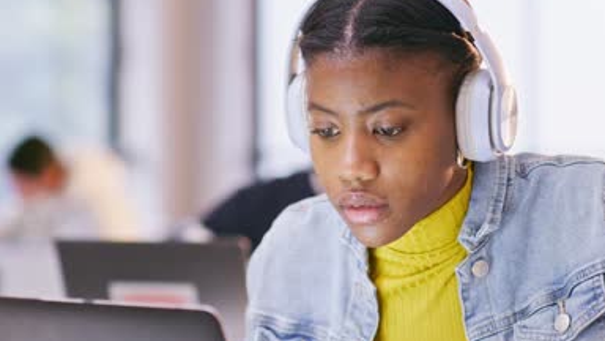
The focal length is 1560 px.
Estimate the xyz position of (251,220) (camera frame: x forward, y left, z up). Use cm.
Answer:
(378, 12, -12)

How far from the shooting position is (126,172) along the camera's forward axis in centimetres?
770

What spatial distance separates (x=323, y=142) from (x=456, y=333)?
268 mm

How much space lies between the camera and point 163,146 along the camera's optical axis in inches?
282

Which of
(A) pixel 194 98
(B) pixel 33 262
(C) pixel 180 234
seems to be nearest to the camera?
(C) pixel 180 234

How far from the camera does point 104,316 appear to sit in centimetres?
124

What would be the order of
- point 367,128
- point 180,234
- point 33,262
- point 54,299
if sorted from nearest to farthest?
point 54,299, point 367,128, point 180,234, point 33,262

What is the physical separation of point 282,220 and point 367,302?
191 millimetres

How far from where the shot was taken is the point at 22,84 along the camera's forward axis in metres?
7.66

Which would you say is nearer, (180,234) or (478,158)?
(478,158)

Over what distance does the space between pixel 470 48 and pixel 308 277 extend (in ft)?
1.10

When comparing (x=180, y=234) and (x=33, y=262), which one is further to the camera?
(x=33, y=262)

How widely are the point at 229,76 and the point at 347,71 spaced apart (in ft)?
19.0

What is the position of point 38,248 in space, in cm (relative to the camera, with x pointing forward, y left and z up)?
(648, 109, -32)

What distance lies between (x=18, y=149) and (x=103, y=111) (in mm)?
941

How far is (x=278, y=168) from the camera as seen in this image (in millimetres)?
7438

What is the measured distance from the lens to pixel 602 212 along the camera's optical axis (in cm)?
160

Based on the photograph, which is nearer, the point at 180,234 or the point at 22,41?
the point at 180,234

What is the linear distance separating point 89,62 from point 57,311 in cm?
656

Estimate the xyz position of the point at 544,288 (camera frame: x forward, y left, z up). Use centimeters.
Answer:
(162, -25, -12)

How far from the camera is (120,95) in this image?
25.4 ft

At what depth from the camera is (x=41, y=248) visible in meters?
6.46

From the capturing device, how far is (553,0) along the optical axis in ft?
22.2
